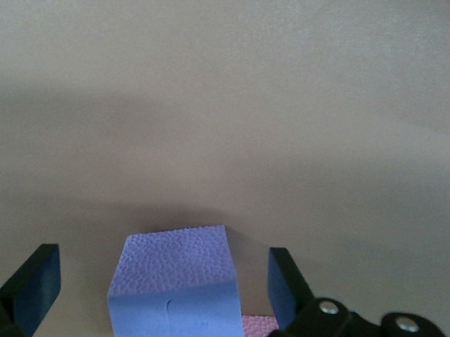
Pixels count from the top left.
wrist cam up-down from the gripper axis to the purple block at x=176, y=280 = down by 0.002 meters
the purple block at x=176, y=280 range from camera = 0.153 meters
sideways alignment to the purple block at x=176, y=280 = right by 0.006 meters
